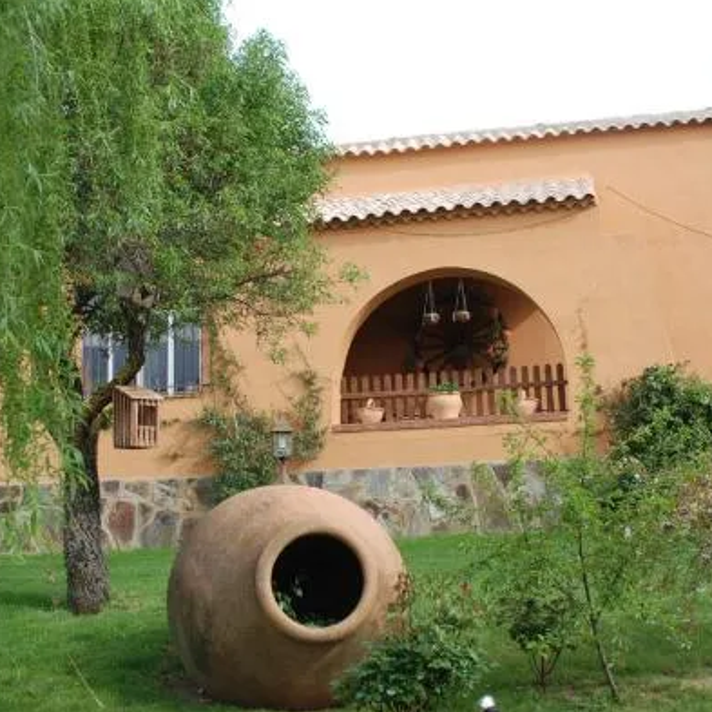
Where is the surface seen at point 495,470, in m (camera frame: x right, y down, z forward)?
(1.48, 1.22, 13.92)

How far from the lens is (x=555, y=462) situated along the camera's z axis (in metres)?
6.63

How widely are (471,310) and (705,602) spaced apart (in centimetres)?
894

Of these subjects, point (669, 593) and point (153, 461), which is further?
point (153, 461)

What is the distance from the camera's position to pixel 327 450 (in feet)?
46.9

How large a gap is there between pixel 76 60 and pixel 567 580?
3651 mm

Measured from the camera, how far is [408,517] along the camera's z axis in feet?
45.5

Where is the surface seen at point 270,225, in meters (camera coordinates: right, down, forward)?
(-0.67, -1.03, 10.35)

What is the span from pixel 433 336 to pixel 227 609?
1045 centimetres

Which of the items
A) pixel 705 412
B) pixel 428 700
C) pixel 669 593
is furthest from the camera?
pixel 705 412

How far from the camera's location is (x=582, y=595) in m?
6.71

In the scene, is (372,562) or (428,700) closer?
(428,700)

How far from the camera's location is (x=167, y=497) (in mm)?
14330

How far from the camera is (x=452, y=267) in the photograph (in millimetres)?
14635

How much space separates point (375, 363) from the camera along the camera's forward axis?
17124mm

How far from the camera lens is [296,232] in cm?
1060

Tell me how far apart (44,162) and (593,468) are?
146 inches

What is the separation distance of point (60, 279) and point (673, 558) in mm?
3922

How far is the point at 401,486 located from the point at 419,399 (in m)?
1.20

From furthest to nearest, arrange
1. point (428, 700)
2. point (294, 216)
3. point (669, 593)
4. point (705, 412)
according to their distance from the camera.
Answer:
1. point (705, 412)
2. point (294, 216)
3. point (669, 593)
4. point (428, 700)

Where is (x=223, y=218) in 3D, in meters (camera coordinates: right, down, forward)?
(-0.96, -1.00, 9.51)

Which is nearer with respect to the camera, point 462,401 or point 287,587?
point 287,587

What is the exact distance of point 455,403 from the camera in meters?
14.2
